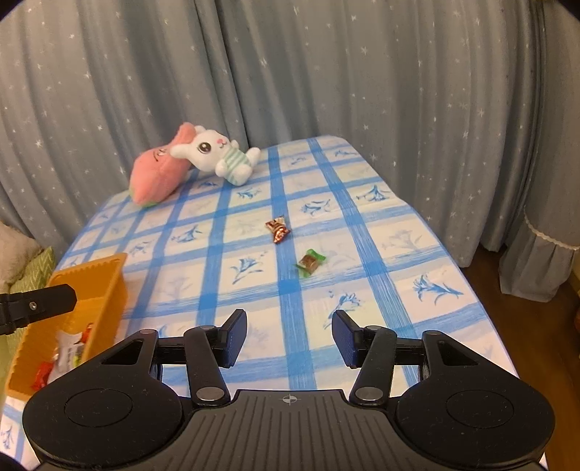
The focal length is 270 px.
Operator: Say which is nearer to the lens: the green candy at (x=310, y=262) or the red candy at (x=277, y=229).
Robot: The green candy
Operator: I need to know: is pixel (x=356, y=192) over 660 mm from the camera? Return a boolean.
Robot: False
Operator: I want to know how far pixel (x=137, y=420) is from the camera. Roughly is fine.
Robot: 4 cm
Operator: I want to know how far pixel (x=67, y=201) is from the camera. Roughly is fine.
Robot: 79 cm
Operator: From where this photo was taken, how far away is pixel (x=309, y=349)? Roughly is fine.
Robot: 28 cm
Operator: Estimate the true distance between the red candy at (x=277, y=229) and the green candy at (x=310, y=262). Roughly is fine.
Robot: 10 cm
